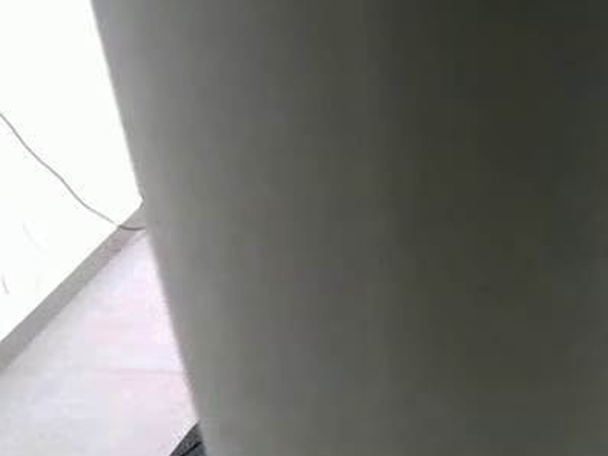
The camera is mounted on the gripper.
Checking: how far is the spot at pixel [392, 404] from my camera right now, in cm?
~4.2 cm.
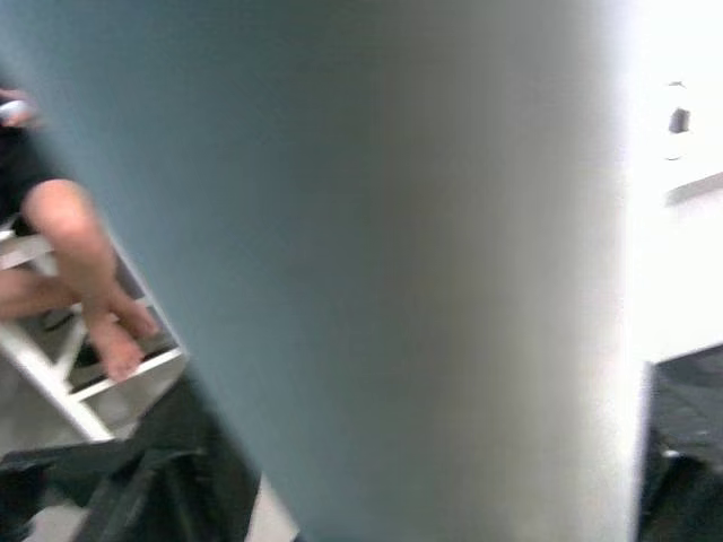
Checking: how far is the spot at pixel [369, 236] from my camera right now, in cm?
~4.1 cm.
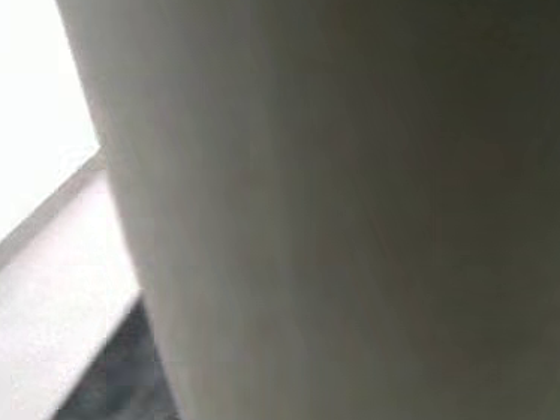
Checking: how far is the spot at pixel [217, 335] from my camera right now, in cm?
~4.6 cm.
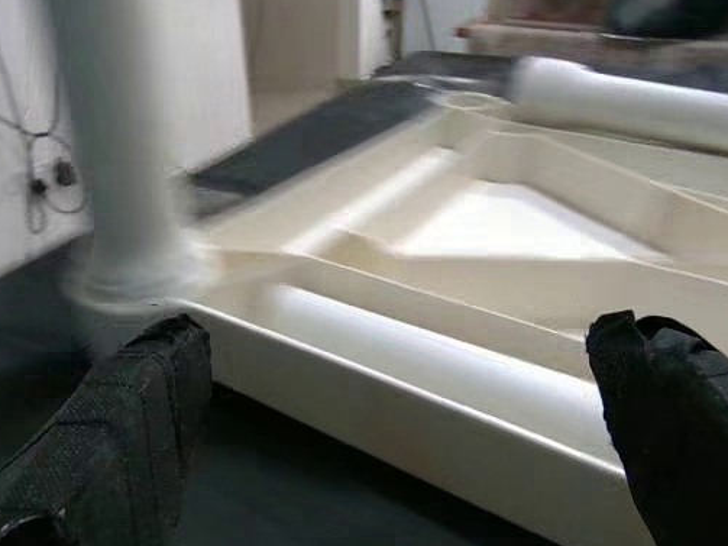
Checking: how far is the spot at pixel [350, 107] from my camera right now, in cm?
~59.1 cm.
